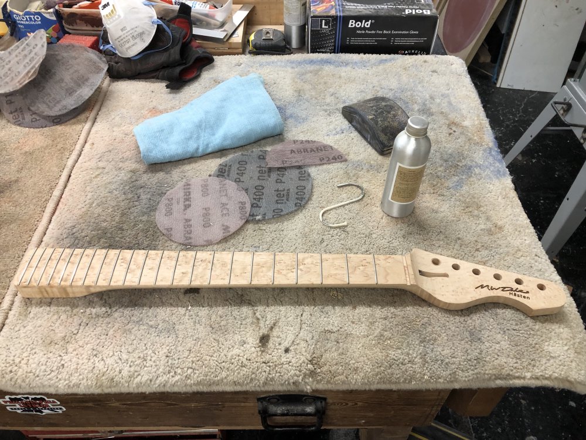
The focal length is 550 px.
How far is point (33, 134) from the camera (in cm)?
89.2
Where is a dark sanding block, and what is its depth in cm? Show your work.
Position in the image: (377, 121)
Opposite edges: (344, 105), (398, 133)
Span in pixels = √((398 - 344)² + (133 - 105)²) = 61 px
Actual span ≈ 9.4 cm
Distance = focal length · actual span / span in pixels = 550 · 9.4 / 61 = 84.8 cm
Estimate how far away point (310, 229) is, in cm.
75.3
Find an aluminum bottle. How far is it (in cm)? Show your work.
Position in the image: (406, 168)
Opposite edges: (394, 216), (419, 116)
Span in pixels = √((419 - 394)² + (216 - 116)²) = 103 px
Actual span ≈ 13.3 cm
Distance = focal length · actual span / span in pixels = 550 · 13.3 / 103 = 71.0 cm
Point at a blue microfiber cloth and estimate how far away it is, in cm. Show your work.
Position in the image: (212, 122)
Opposite edges: (139, 146), (273, 102)
Span in pixels = √((273 - 139)² + (146 - 102)²) = 141 px
Actual span ≈ 22.2 cm
Distance = focal length · actual span / span in pixels = 550 · 22.2 / 141 = 86.6 cm
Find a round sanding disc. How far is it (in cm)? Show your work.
Position in the image: (266, 183)
Opposite edges: (221, 163), (306, 202)
Span in pixels = √((306 - 221)² + (202 - 163)²) = 94 px
Actual span ≈ 13.8 cm
Distance = focal length · actual span / span in pixels = 550 · 13.8 / 94 = 80.7 cm
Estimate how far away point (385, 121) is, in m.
0.85
